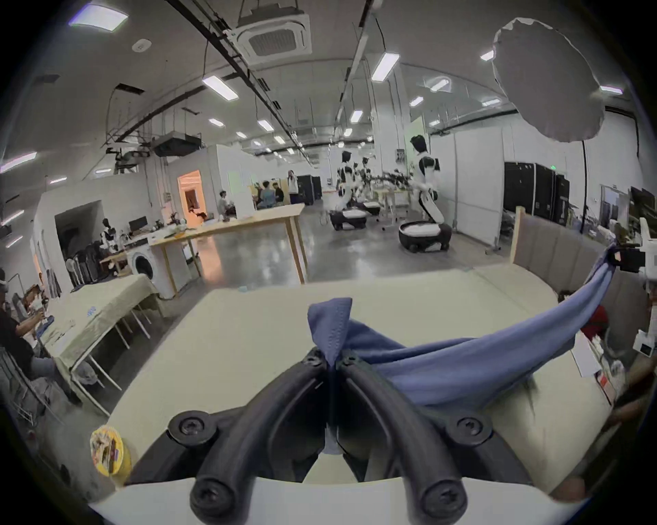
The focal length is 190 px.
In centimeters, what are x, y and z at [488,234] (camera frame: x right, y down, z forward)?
(237.5, -41.6, 223.3)

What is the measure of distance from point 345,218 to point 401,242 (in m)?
1.36

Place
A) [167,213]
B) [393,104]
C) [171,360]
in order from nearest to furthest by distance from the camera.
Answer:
[171,360] → [393,104] → [167,213]

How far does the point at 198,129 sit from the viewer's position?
17.366 ft

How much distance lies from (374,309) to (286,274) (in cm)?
175.3

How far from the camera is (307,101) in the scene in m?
6.25

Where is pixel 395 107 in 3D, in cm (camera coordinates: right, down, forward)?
(198.2, -460.9, 432.7)

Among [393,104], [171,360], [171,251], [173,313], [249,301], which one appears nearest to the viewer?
[171,360]

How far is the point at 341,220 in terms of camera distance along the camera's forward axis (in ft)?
12.06

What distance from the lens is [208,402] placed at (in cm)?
40.4

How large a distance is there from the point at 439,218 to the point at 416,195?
0.45 m

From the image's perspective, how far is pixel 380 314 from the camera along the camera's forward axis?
74.2 cm

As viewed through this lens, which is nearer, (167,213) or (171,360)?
(171,360)

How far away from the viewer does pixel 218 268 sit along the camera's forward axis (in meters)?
2.82

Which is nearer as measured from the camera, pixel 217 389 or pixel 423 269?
pixel 217 389

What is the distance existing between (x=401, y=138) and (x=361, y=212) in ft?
10.39

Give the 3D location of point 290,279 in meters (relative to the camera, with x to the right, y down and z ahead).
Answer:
(-0.458, 0.191, 2.263)

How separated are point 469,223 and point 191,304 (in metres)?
4.08

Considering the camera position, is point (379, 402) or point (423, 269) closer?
point (379, 402)

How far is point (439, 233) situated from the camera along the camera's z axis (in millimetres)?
2223

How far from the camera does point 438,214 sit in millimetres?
2307

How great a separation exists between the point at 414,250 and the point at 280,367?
7.633 feet

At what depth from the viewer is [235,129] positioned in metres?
6.03
